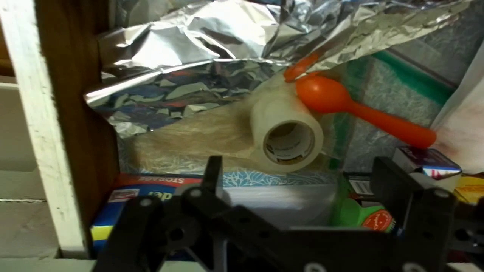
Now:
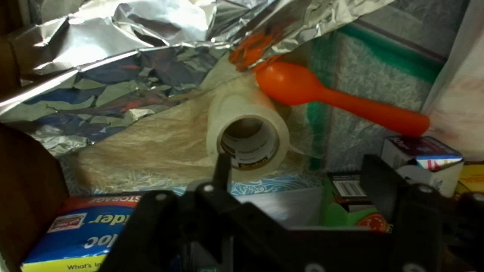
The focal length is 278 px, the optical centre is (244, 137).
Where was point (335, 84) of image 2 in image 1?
[362, 98]
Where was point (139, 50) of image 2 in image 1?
[213, 60]
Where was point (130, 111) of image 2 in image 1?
[188, 106]
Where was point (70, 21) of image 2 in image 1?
[151, 27]
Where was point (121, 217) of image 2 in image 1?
[169, 194]
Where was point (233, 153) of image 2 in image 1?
[271, 149]
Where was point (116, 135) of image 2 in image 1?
[171, 125]
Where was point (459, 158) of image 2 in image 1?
[458, 170]
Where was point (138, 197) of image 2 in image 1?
[180, 180]
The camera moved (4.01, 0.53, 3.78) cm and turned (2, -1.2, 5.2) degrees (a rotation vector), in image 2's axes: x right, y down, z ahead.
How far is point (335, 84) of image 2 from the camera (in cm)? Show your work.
Match in image 1: (362, 98)
Lens distortion: small
With the camera's turn undone = (362, 98) rotated by (-2, 1.2, -5.2) degrees = (365, 97)
Disparity in x = 365 − 335 = 30 px
Pixels from centre = 365 − 244 = 121 px
Depth = (focal length × move right − pixels from centre × move ahead) ÷ disparity = (278 × 4.01 − 121 × 3.78) ÷ 30 = (1114.78 − 457.38) ÷ 30 = 657.4 ÷ 30 = 21.9 cm
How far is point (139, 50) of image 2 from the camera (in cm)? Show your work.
Match in image 1: (213, 60)
Lens distortion: small
With the camera's turn undone = (213, 60) rotated by (-2, 1.2, -5.2) degrees = (213, 73)
Disparity in x = 213 − 139 = 74 px
Pixels from centre = 213 − 244 = -31 px
Depth = (focal length × move right − pixels from centre × move ahead) ÷ disparity = (278 × 4.01 − (-31) × 3.78) ÷ 74 = (1114.78 − (-117.18)) ÷ 74 = 1231.96 ÷ 74 = 16.6 cm
